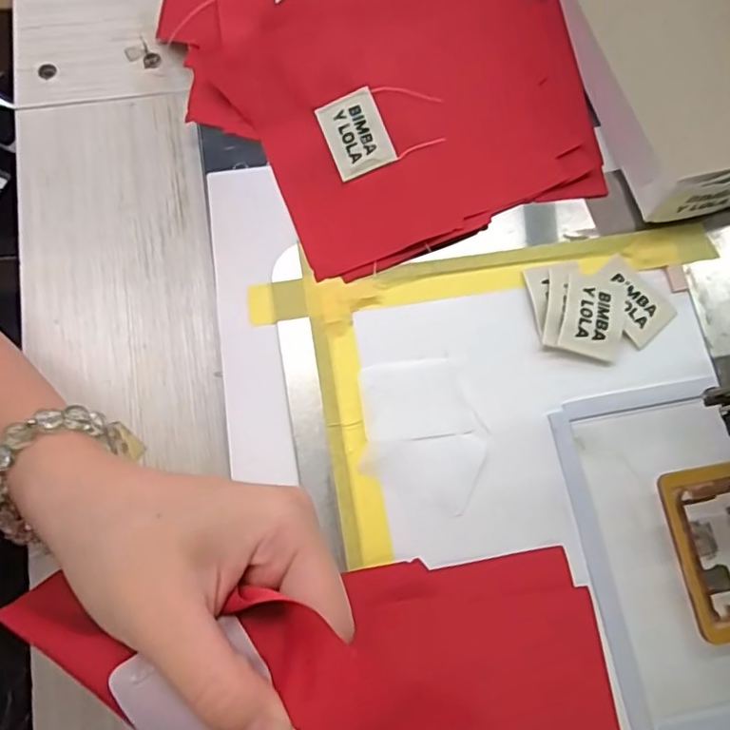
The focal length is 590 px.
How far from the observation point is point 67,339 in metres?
0.345

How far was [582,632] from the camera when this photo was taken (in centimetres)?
29.6

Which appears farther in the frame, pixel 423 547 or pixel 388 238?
pixel 388 238

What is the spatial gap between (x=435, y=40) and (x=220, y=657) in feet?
1.219

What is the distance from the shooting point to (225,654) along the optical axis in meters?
0.168

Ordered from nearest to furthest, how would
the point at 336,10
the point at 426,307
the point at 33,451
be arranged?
the point at 33,451, the point at 426,307, the point at 336,10

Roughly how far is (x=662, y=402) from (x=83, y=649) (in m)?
0.301

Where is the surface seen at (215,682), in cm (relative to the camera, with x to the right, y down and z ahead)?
(-4.1, 8.8, 16.3)

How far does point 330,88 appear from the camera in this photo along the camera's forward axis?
1.169 feet

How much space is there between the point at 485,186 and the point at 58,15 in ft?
1.038

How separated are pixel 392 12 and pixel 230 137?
136 mm

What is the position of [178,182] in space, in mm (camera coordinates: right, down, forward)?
(-118, -115, 374)

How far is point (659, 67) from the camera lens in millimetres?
406

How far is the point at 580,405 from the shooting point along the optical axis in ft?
1.075

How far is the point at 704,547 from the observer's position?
310 millimetres

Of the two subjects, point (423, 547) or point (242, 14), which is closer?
point (423, 547)

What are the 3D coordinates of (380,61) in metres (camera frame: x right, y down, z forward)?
(0.010, -0.187, 0.364)

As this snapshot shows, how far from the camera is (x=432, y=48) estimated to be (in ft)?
1.245

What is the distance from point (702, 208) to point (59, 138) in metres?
0.398

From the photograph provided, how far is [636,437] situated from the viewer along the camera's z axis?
0.325m

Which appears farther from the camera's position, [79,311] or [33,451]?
[79,311]

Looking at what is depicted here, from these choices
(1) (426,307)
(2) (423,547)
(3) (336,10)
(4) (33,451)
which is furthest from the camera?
(3) (336,10)

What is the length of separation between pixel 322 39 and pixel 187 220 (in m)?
0.139
